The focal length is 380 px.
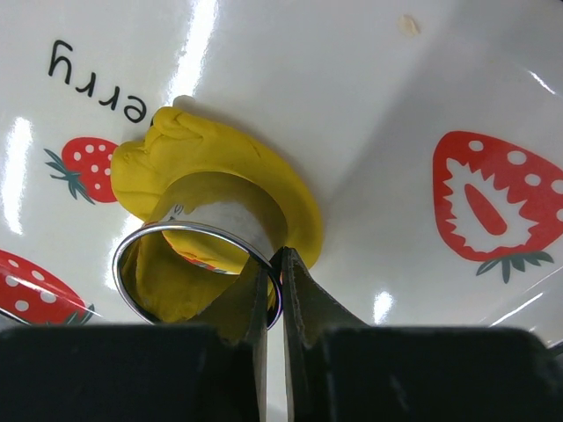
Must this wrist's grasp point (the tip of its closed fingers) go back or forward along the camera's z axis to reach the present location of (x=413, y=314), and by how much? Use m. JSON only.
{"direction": "forward", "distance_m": 0.028}

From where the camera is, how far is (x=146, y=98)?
0.472ft

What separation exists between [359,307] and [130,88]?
0.451 feet

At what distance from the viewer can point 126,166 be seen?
15.0 centimetres

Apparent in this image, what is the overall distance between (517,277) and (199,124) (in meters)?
0.142

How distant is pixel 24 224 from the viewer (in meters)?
0.196

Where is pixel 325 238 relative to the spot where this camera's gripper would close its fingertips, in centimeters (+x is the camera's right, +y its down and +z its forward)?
(2.0, -0.6, 1.4)

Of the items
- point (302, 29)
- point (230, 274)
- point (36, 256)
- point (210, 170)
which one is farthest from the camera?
point (36, 256)

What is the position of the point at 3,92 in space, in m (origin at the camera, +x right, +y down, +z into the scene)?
(-0.115, -0.049, 0.155)

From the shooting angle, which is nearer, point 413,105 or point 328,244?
point 413,105

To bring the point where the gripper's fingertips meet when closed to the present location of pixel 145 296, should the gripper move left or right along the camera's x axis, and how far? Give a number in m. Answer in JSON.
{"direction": "left", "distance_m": 0.051}

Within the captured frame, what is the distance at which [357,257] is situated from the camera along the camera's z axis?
0.543ft

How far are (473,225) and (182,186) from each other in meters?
0.113

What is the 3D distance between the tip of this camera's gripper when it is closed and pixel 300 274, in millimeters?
39

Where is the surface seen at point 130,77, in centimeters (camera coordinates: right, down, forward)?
(-5.6, -4.9, 14.1)

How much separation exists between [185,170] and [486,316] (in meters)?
0.146

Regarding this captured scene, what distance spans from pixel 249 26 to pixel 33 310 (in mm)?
210

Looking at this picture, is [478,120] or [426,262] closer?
[478,120]

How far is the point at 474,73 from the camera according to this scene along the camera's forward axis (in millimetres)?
118

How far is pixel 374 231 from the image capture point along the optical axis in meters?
0.157

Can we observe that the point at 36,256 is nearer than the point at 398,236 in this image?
No

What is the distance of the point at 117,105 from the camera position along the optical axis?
14.8cm

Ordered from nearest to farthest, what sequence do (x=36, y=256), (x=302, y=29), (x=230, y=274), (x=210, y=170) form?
(x=302, y=29) < (x=210, y=170) < (x=230, y=274) < (x=36, y=256)

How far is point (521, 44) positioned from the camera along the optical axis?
11.2cm

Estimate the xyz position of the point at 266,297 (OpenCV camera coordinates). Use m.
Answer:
(-0.004, 0.021, 0.094)

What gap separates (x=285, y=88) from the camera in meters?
0.132

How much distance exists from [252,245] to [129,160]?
0.063 meters
